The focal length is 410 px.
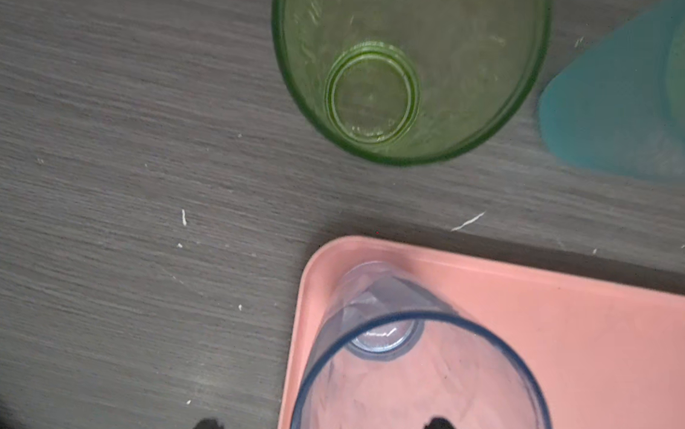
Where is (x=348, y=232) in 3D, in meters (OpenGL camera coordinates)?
(0.004, -0.010, -0.269)

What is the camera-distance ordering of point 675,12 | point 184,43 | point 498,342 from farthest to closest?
point 184,43
point 675,12
point 498,342

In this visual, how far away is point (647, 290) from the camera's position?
27.4 centimetres

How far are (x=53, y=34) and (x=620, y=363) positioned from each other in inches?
16.70

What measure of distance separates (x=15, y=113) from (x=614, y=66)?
1.127ft

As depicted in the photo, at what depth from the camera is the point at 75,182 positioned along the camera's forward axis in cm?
26.2

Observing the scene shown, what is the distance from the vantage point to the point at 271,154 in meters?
0.264

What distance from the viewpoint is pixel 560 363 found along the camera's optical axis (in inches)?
10.92

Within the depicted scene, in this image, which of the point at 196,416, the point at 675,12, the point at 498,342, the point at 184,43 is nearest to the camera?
the point at 498,342

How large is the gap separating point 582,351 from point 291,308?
194mm

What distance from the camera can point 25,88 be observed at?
10.07 inches

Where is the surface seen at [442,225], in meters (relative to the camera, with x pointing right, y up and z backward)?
(0.065, -0.006, -0.269)

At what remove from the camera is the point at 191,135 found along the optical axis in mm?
261

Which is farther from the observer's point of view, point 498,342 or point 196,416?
point 196,416

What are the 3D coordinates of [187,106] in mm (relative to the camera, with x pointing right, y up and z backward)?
(-102, 67, -260)

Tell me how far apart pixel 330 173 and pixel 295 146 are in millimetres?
28

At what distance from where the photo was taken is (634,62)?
166 millimetres

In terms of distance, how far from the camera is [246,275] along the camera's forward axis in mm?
270

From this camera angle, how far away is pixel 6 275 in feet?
0.872

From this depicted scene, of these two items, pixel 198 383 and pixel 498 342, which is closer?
pixel 498 342

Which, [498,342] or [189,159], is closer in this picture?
[498,342]

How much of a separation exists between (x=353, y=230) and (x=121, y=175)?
0.521ft

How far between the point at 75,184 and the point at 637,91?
0.311 metres
